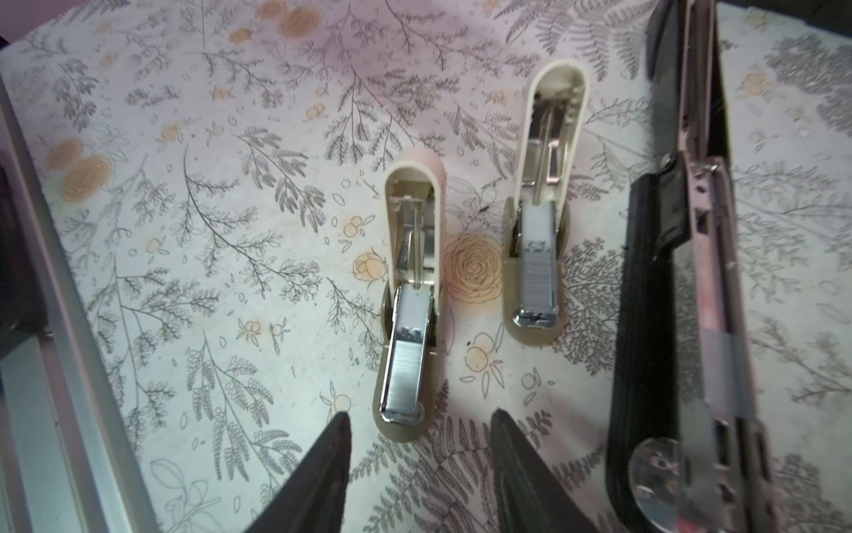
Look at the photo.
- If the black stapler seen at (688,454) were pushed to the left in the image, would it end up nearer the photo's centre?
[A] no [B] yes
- [B]
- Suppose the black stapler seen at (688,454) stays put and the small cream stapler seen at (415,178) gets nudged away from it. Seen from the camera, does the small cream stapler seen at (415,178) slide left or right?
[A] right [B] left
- [B]
